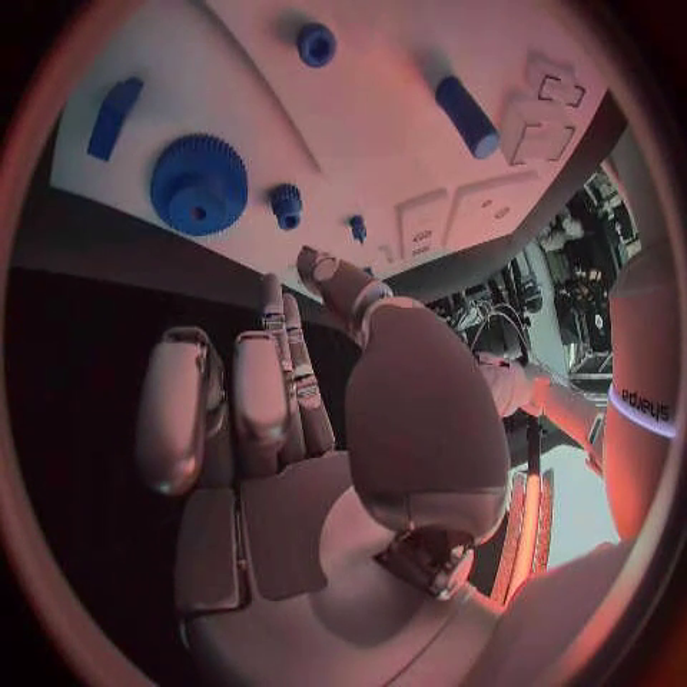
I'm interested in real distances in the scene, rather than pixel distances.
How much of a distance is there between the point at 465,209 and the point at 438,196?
0.050 m

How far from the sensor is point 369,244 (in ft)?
0.697

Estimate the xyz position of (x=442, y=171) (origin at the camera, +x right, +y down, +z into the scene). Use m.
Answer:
(0.089, -0.118, 0.125)

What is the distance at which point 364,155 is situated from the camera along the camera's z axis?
10.4 centimetres

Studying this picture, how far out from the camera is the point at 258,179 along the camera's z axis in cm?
10.2

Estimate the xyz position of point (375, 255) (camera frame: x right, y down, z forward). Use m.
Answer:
(0.049, -0.093, 0.242)

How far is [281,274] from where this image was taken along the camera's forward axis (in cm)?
22.1

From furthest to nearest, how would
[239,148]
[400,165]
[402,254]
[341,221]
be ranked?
[402,254] > [341,221] > [400,165] > [239,148]

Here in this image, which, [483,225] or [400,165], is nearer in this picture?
[400,165]

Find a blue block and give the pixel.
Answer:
(113, 118)

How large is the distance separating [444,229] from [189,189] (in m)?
0.248

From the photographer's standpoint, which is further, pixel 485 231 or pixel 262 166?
pixel 485 231

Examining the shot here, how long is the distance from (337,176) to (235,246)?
10.3cm

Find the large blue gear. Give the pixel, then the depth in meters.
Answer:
(199, 185), 0.071 meters

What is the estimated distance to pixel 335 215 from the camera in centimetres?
15.7

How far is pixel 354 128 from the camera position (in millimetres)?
84

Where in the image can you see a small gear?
(286, 205)

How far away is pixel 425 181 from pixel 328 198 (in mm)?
86

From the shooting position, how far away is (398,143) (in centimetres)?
9.8

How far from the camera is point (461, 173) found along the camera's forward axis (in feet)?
0.418
